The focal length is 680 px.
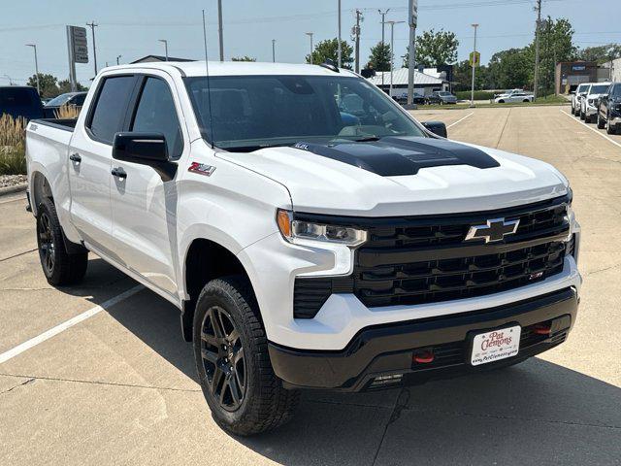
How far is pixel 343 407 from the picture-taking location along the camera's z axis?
12.6 feet

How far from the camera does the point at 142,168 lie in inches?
164

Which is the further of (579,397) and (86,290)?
(86,290)

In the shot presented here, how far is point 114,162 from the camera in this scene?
4.55 metres

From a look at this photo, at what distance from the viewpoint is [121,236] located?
4547mm

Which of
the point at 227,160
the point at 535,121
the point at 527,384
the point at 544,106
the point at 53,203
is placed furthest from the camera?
the point at 544,106

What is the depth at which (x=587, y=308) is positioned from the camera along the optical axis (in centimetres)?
537

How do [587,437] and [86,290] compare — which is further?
[86,290]

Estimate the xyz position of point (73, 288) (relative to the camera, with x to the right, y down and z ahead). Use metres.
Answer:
(-2.19, 0.52, 6.27)

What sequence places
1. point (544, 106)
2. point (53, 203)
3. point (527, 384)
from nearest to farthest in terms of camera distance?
point (527, 384) → point (53, 203) → point (544, 106)

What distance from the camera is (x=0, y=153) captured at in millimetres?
13672

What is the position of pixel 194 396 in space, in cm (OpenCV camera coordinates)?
(-68, 96, 400)

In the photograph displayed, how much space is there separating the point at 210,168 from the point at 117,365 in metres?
1.72

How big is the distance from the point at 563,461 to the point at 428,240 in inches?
50.5

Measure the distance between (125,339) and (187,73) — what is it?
201 cm

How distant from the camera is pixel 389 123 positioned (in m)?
4.66

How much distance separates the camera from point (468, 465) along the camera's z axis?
320cm

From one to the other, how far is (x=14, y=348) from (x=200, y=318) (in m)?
1.99

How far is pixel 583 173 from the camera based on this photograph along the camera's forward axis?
44.4ft

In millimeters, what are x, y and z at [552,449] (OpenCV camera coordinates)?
(1188, 1059, 3330)

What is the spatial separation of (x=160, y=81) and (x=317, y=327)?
227cm

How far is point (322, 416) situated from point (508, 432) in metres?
0.98
